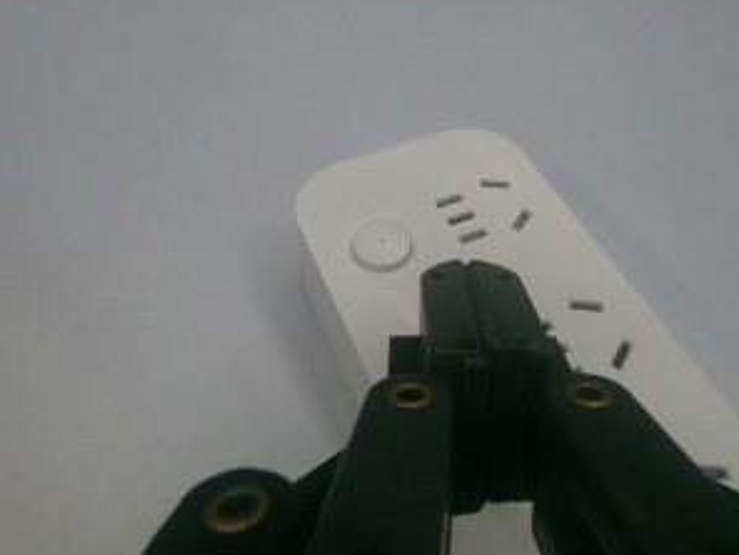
Give a pixel on a round button, and its distance along the optical axis in millimetres.
Answer:
380,243, 132 millimeters
please estimate depth for the surface at 717,71
Answer:
223 millimeters
